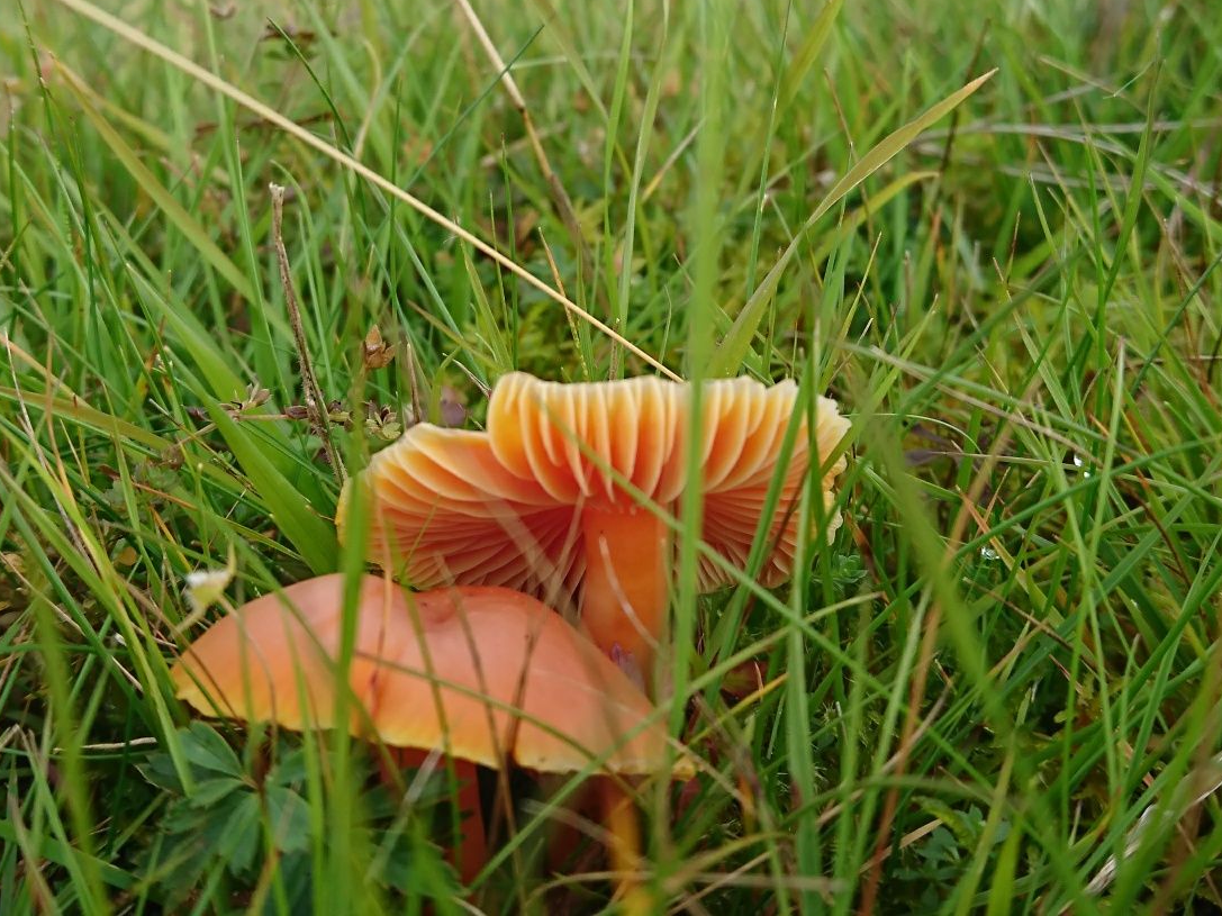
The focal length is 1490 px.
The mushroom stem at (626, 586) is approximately 9 mm in width.
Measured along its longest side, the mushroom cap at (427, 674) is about 47 mm.
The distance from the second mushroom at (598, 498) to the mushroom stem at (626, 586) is 11 mm.
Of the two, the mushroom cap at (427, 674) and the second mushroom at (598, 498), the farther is the second mushroom.
